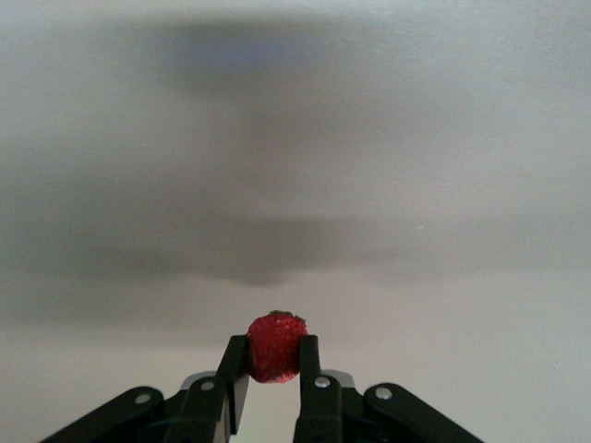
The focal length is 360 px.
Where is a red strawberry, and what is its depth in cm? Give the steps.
Location: (273, 334)
Endpoints: (277, 311), (277, 382)
Apparent span = 382 - 311 = 71 px
Real span: about 3.0 cm
Distance = focal length * real span / apparent span = 360 * 3.0 / 71 = 15.2 cm
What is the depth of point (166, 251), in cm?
23.3
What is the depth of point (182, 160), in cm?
20.2
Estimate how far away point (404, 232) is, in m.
0.22
